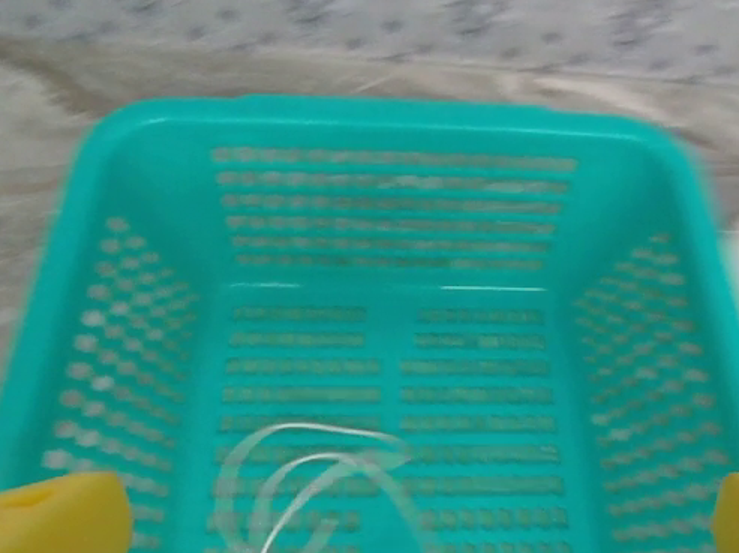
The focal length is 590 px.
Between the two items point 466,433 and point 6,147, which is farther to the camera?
point 6,147

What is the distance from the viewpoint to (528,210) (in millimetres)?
287

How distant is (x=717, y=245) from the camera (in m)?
0.228

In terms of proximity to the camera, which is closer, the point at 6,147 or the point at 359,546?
the point at 359,546

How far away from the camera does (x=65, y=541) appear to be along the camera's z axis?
0.081 metres

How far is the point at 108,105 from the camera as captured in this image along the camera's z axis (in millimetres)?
399

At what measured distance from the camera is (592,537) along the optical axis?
0.266 meters

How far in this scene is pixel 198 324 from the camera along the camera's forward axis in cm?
31.0

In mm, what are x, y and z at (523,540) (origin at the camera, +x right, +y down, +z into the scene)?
(72, 123, 266)

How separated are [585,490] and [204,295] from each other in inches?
8.52

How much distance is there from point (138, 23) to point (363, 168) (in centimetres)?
26.3

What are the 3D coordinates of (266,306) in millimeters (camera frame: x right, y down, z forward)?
(-56, 16, 325)

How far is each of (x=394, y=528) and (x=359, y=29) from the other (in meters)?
0.332

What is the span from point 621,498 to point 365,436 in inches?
4.85

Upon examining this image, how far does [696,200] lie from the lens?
238 mm

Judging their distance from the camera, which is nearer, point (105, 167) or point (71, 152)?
point (105, 167)

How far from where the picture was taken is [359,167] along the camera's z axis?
0.895ft

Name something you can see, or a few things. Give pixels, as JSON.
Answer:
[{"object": "pale cable", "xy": [323, 525]}]
